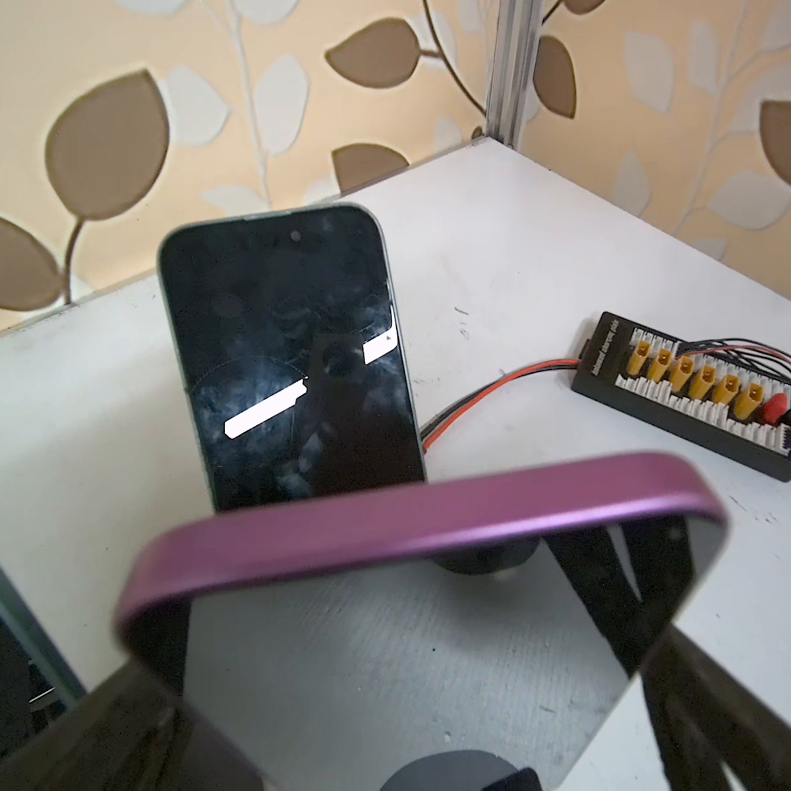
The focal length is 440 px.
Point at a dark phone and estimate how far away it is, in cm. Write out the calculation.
Location: (273, 284)
Endpoints: (182, 375), (398, 336)
Apparent size = √((398 − 182)² + (375 − 336)²) = 219 px
True size ≈ 6.9 cm
Depth = focal length × true size ÷ apparent size = 440 × 6.9 ÷ 219 = 13.9 cm
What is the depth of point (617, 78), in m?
0.461
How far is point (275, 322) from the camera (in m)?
0.141
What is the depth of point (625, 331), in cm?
31.8
